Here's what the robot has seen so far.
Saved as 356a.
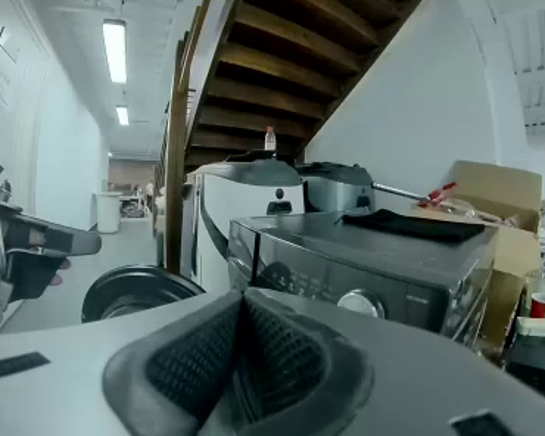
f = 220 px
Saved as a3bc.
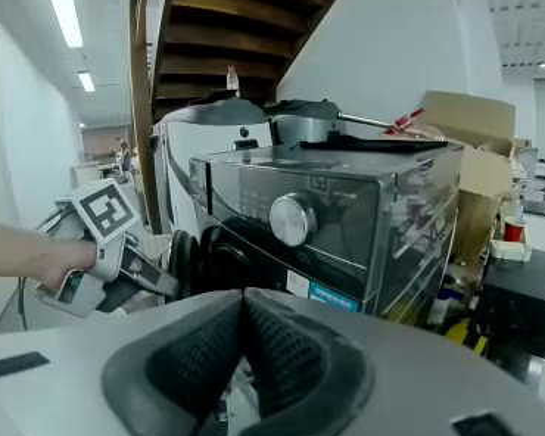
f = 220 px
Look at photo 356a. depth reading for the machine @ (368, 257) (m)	0.34
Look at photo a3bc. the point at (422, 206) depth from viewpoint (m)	0.29
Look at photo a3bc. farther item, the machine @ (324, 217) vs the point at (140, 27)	point at (140, 27)
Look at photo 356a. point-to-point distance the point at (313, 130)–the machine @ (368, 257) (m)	2.05
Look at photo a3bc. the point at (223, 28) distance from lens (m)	1.27
